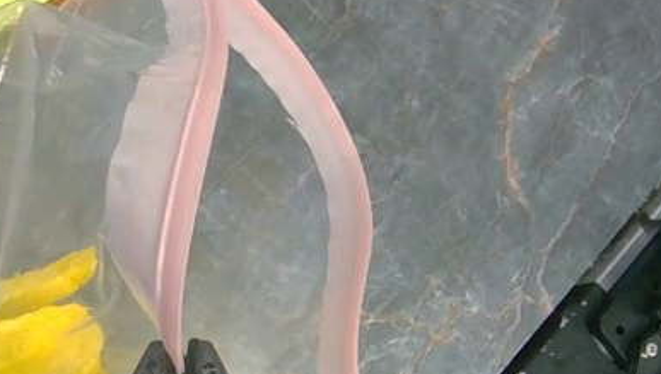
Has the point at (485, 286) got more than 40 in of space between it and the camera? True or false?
False.

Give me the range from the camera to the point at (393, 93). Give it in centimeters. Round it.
45 cm.

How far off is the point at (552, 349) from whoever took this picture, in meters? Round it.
0.46 m.

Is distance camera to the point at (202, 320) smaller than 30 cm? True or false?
False.

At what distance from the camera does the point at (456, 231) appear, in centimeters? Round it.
45 cm.

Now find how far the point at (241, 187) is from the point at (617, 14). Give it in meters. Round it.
0.29 m.

